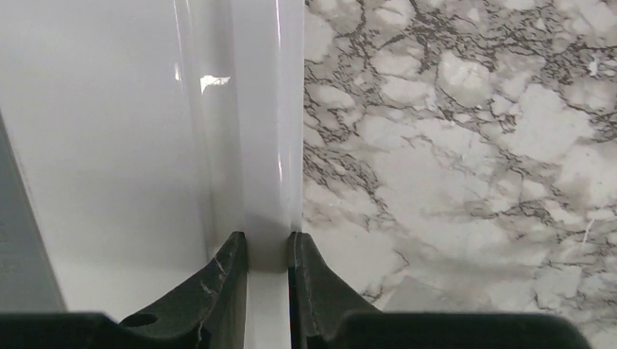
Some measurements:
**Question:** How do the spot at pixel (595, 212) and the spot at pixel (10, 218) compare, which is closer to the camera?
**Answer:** the spot at pixel (10, 218)

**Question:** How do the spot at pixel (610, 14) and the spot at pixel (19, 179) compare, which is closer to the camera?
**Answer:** the spot at pixel (19, 179)

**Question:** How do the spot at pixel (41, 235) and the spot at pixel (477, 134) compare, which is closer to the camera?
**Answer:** the spot at pixel (41, 235)

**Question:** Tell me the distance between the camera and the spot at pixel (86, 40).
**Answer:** roughly 14.1 centimeters

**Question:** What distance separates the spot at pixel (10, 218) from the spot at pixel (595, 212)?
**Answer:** roughly 35.0 centimeters

